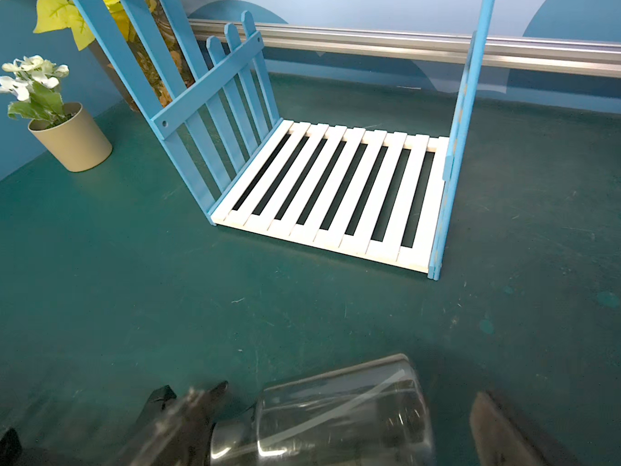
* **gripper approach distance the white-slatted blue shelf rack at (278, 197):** 33.4 centimetres
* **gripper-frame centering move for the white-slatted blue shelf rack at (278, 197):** 8.0 centimetres left and 5.2 centimetres down
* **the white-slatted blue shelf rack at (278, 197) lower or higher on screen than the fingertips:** higher
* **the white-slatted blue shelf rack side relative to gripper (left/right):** left
